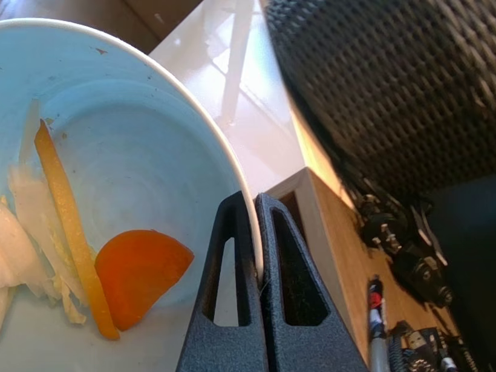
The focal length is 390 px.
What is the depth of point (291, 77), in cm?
44.8
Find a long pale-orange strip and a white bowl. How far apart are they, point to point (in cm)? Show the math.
Long pale-orange strip: pixel (59, 186), depth ≈ 15.4 cm
White bowl: pixel (150, 164), depth ≈ 15.5 cm
Difference in the image plane ≈ 3.7 cm
Depth difference = 15.5 - 15.4 = 0.1 cm
Straight-line distance = √(difference in the image plane² + depth difference²) = √(3.7² + 0.1²) = 3.7 cm
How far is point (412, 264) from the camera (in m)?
0.393
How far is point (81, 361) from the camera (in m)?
0.160
